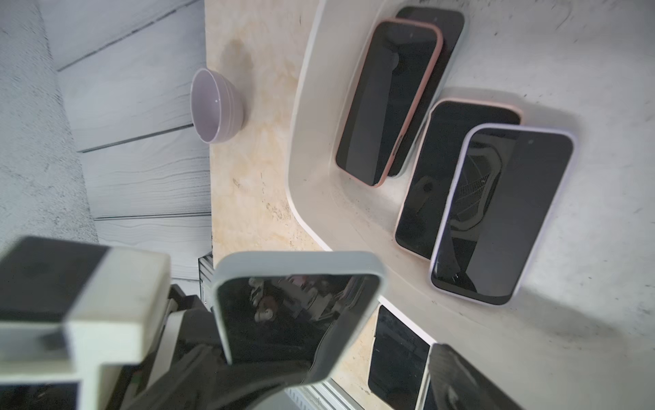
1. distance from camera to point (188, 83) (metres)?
Somewhere near 0.548 metres.
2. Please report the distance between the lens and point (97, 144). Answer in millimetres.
Somewhere near 484 millimetres.
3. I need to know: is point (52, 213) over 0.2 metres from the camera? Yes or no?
yes
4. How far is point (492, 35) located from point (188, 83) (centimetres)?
Close to 60.3 centimetres.
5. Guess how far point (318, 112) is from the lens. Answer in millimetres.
Around 261 millimetres.
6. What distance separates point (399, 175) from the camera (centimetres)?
That's 26.8 centimetres.
